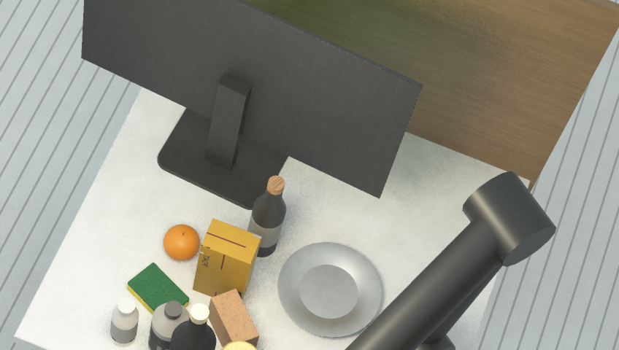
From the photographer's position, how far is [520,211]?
2.638m

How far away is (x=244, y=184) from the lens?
3168 mm

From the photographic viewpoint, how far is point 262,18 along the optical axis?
278.6cm

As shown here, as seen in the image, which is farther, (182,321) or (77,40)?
(77,40)

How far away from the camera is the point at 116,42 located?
303.8 centimetres

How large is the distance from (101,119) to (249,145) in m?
0.882

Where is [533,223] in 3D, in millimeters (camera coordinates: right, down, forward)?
(353, 77, 2631)

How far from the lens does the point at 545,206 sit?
4065 mm

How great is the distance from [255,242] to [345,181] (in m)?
0.251

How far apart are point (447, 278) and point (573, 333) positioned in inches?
52.65

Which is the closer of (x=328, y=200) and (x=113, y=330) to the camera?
(x=113, y=330)

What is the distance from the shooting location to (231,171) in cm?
317.7

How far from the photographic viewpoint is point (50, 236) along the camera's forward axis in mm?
3830

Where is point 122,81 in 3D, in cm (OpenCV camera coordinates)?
(-45.6, -22.9, 406.5)

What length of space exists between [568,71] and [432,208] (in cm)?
41.9

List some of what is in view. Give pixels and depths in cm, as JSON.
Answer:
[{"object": "bottle", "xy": [166, 324], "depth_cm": 287.3}, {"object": "monitor", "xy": [252, 93], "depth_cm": 297.9}]

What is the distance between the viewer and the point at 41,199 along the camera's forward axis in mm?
3874
